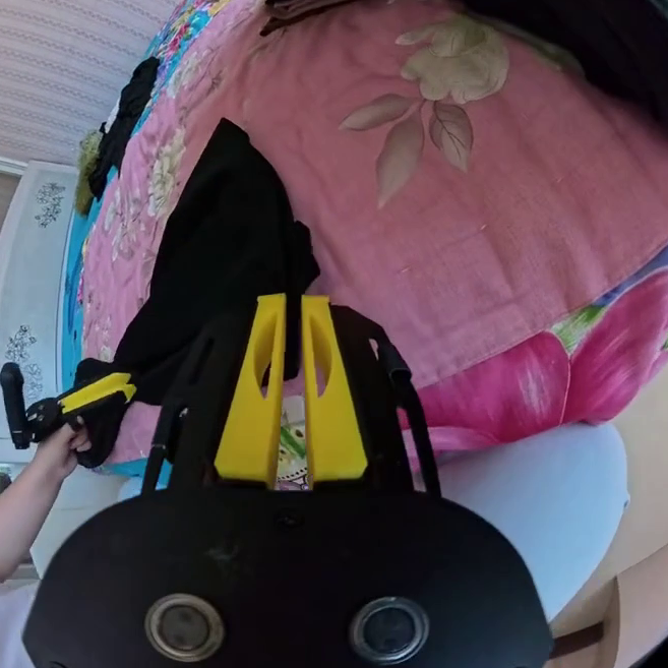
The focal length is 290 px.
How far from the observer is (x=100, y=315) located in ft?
1.893

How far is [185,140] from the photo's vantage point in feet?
1.133

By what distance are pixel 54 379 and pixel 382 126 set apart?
5.573 ft

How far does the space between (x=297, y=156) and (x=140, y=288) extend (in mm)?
376

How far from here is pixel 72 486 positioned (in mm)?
985

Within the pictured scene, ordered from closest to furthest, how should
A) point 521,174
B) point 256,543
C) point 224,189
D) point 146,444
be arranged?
point 256,543 < point 521,174 < point 224,189 < point 146,444

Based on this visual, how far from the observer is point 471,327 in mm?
150

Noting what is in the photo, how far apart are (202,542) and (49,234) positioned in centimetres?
209.8

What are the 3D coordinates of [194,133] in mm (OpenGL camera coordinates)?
(-203, 298, -326)

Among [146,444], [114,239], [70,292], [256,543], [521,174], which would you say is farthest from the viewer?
[70,292]

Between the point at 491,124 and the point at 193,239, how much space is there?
295 mm

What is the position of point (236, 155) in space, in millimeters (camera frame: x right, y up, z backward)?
(-94, 177, -236)

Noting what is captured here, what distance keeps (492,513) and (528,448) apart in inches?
1.69

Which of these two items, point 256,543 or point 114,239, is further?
point 114,239

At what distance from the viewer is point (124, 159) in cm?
54.0

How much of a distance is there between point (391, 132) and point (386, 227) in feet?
0.224

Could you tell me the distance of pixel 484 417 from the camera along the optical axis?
15.4cm

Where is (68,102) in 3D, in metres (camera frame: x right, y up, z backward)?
(-1.622, 1.413, -0.870)

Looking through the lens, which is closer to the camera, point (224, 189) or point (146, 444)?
point (224, 189)

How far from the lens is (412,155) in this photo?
0.508 ft

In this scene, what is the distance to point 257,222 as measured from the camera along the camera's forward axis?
8.80 inches

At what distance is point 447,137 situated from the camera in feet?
0.465

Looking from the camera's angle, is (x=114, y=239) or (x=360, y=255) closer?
(x=360, y=255)
